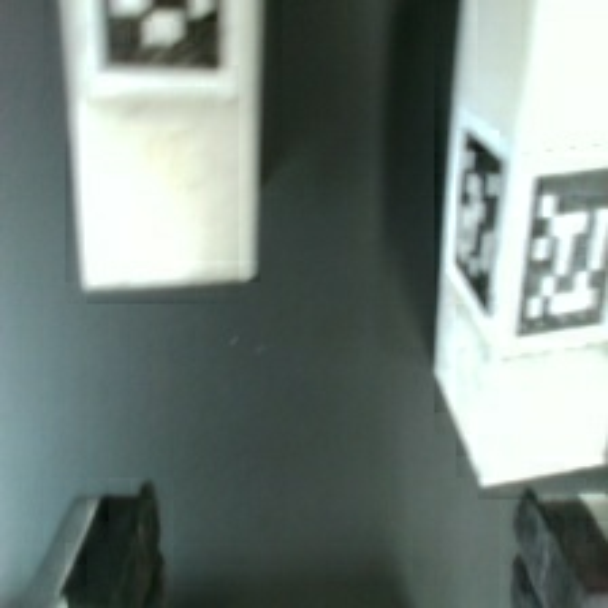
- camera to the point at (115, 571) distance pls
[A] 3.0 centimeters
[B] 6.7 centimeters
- B
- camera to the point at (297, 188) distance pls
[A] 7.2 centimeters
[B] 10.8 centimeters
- B
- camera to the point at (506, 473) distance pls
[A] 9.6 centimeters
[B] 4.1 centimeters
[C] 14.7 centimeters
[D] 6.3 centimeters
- A
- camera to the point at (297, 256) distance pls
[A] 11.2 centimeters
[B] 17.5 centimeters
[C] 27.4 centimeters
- A
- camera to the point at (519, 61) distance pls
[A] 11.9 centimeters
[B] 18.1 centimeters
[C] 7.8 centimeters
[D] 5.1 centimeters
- C
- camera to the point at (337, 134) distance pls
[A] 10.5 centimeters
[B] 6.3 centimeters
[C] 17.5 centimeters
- A
